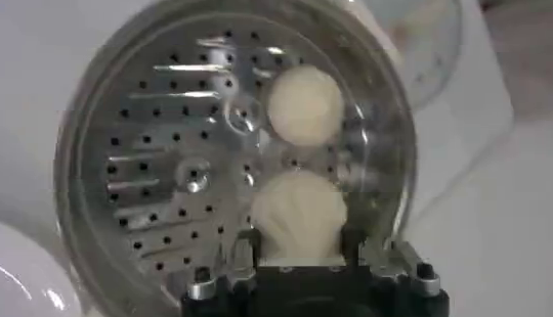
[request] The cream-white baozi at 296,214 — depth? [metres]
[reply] 0.199 m
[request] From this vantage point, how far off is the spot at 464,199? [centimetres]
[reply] 60.4 cm
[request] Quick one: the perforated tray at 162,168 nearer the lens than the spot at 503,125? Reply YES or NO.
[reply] YES
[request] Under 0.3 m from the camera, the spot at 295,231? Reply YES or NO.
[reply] YES
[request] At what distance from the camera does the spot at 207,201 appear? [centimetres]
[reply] 31.3 cm
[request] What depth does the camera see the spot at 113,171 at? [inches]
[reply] 11.0 in
